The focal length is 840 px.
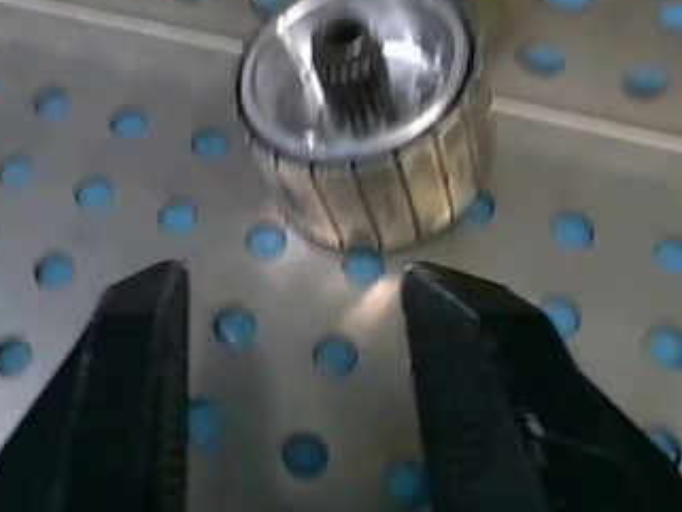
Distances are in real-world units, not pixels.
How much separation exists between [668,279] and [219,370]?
65 millimetres

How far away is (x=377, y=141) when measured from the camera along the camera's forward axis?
0.110 metres

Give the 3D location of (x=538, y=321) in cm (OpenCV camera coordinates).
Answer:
(1.8, 0.6, 8.2)

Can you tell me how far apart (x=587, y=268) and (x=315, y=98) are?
4.7cm

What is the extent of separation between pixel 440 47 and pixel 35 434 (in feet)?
0.242

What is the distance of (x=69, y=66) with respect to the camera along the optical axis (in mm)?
144

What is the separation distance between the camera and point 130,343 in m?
0.077

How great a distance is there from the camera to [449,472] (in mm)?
85

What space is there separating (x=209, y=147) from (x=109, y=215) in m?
0.020

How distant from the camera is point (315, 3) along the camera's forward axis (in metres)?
0.115

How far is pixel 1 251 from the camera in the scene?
12.9cm

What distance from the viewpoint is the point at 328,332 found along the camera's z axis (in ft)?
0.410

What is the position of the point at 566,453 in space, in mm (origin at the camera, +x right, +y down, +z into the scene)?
(17, 15, 69)

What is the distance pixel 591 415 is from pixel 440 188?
5.3 cm

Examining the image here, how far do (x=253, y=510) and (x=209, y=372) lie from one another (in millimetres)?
20

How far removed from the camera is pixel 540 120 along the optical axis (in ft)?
0.453

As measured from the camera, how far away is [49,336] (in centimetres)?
12.3

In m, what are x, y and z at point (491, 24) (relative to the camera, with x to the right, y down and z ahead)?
(0.022, -0.034, 0.128)
